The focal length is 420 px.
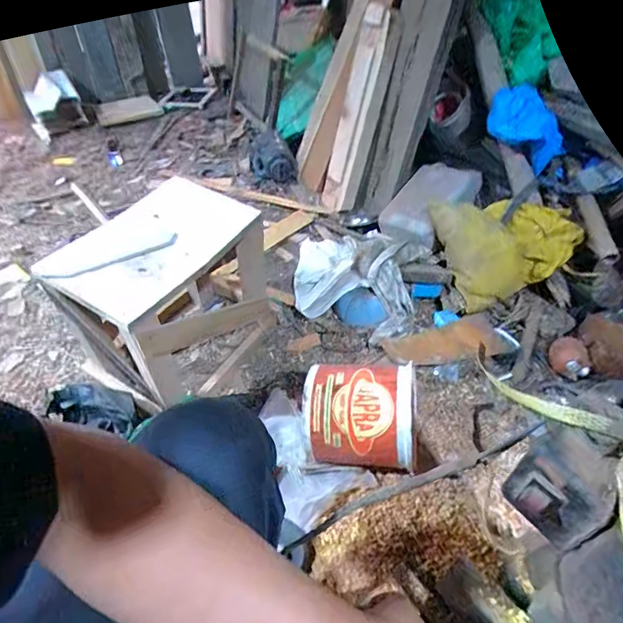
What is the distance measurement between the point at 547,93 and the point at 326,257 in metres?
0.744

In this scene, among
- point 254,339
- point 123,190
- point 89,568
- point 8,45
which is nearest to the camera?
point 89,568

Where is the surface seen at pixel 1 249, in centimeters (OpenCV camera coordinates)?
(-91.9, -18.4, 124.6)

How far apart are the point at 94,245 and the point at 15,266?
1.827 ft

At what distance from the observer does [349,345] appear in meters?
1.050

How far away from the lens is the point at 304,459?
774mm

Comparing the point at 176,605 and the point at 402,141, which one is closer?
the point at 176,605

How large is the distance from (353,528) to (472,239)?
2.620 ft

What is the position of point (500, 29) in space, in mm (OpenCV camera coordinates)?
(520, -777, 1156)

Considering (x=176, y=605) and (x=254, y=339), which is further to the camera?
(x=254, y=339)

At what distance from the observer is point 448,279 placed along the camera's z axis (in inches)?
44.60

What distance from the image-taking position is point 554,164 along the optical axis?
1.125 metres

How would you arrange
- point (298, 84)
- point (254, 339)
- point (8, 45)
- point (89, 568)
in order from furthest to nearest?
point (298, 84), point (8, 45), point (254, 339), point (89, 568)

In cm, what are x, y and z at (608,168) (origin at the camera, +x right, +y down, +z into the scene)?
(76.7, -36.9, 108.3)

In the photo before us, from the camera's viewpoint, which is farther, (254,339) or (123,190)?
(123,190)

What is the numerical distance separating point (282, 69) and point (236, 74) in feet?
1.846

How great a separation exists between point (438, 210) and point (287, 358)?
60.1 centimetres

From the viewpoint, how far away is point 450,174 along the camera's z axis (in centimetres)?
134.0

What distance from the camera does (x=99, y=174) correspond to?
1.520 metres

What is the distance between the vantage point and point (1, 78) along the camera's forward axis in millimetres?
1565

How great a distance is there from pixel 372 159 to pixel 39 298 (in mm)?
1092

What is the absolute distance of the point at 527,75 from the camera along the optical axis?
1.195 metres

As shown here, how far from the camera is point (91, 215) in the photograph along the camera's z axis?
1.401m
